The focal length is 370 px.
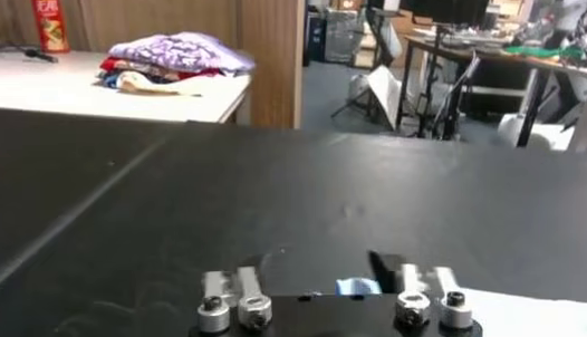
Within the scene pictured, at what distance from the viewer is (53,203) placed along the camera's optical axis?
341mm

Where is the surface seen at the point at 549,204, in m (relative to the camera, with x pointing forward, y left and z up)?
(0.385, -0.280, -0.039)

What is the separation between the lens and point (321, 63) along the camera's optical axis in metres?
5.843

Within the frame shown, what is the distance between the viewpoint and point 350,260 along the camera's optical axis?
0.935ft

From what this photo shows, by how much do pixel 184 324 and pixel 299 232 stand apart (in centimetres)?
12.3

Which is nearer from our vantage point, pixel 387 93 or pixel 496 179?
pixel 496 179

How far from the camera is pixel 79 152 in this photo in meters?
0.448

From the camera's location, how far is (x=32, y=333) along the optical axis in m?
0.212

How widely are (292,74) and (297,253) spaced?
2.395 ft

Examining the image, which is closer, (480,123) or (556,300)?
(556,300)

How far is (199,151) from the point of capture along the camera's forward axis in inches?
18.31

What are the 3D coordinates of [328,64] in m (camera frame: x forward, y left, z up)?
(5.774, -0.558, 1.637)

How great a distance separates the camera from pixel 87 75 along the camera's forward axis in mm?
824

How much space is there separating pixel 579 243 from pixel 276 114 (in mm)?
821

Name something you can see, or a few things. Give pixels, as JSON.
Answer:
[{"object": "shirt", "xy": [357, 287]}]

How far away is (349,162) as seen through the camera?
1.503 ft

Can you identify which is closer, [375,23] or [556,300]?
[556,300]

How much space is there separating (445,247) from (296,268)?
133 millimetres
